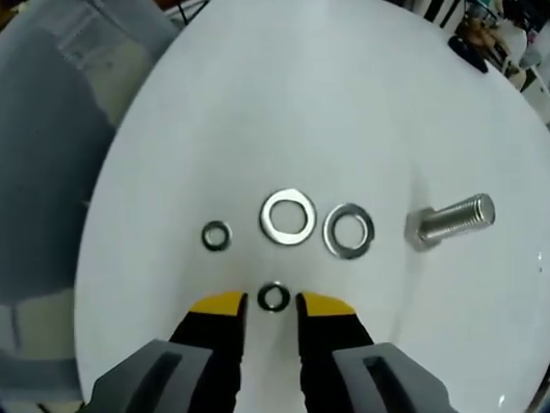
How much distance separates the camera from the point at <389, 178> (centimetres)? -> 14.5 cm
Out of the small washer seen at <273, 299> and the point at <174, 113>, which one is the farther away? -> The point at <174, 113>
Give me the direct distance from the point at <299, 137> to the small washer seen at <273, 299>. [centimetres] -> 10.8 cm
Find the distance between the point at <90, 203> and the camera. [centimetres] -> 13.2 cm
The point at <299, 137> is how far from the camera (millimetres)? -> 150 mm
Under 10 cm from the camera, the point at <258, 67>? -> Nope
